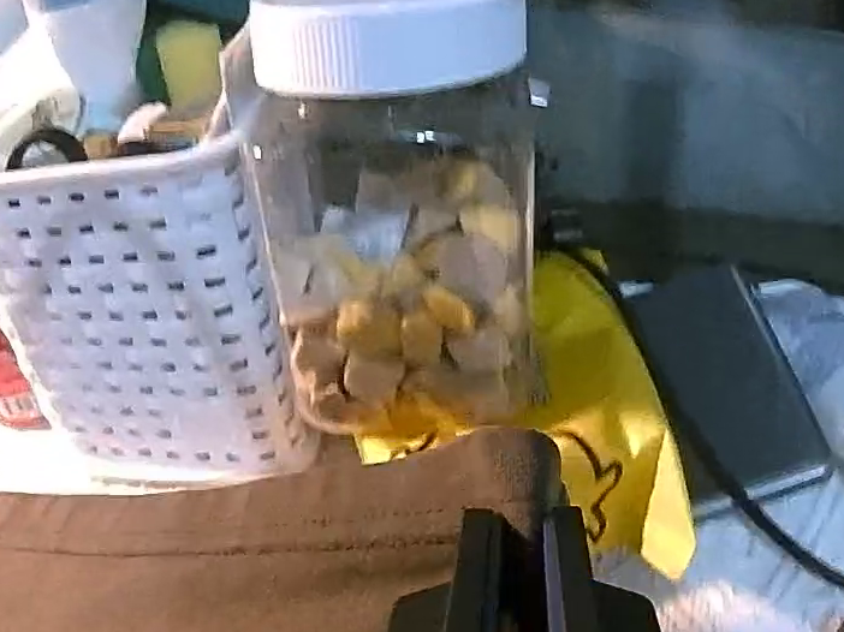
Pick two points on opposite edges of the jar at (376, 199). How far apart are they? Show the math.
Real size ≈ 6.4 cm
Opposite edges: (259, 205), (533, 192)
Size in pixels = √((533 − 259)² + (205 − 192)²) = 274 px
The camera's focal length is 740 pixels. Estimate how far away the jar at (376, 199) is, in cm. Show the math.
Distance = focal length × real size / size in pixels = 740 × 6.4 / 274 = 17.3 cm
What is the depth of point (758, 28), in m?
0.32
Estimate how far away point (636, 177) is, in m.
0.37
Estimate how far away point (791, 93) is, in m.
0.34
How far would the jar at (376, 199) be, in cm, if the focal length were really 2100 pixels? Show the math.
Distance = focal length × real size / size in pixels = 2100 × 6.4 / 274 = 49.1 cm
